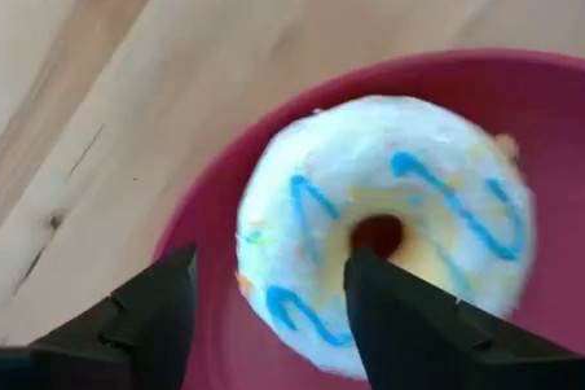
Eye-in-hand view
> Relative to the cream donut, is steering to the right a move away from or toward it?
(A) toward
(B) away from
A
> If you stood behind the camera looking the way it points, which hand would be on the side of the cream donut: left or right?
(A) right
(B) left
A
